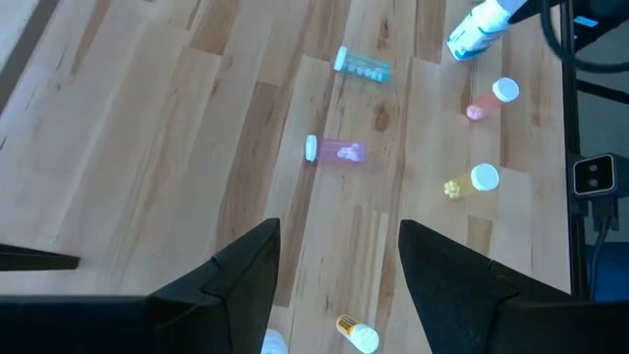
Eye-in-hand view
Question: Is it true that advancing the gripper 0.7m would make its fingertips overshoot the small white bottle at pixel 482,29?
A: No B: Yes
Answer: B: Yes

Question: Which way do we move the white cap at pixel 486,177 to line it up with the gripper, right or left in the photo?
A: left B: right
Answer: A: left

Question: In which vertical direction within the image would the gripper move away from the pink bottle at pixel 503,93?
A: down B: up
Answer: A: down

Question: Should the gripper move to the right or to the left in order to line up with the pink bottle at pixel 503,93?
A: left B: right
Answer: B: right

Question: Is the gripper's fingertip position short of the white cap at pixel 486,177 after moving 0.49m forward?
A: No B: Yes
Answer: A: No

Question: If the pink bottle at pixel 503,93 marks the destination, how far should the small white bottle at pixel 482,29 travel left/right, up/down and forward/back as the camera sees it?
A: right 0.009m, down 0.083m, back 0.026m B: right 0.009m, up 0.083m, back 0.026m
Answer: A: right 0.009m, down 0.083m, back 0.026m

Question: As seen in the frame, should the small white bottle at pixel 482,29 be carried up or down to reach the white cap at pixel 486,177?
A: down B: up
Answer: A: down

